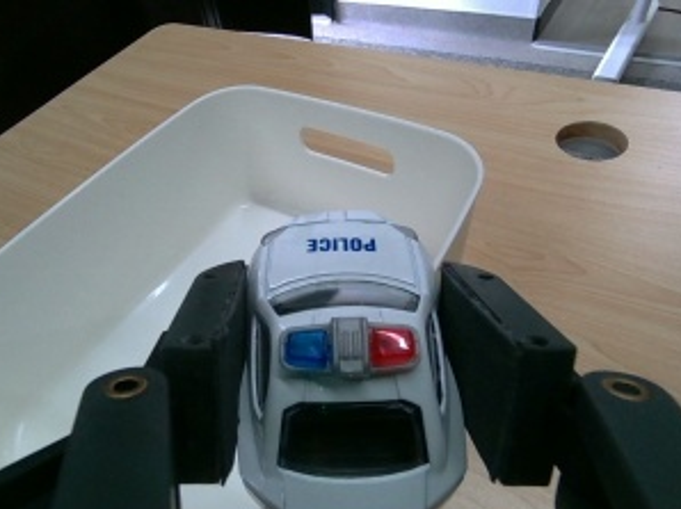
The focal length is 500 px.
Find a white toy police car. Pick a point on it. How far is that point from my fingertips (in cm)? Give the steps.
Where the fingertips would meet: at (340, 302), depth ≈ 11.2 cm
White toy police car: at (350, 427), depth ≈ 8.5 cm
Ahead = object depth − fingertip depth = 8.5 − 11.2 = -2.7 cm
Right of the fingertips ≈ 0.0 cm
Down from the fingertips ≈ 2.0 cm
Distance = √(ahead² + right² + down²) = √((-2.7)² + 0.0² + 2.0²) = 3.4 cm
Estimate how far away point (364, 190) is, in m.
0.328
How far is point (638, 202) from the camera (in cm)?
33.4
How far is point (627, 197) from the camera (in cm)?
33.7
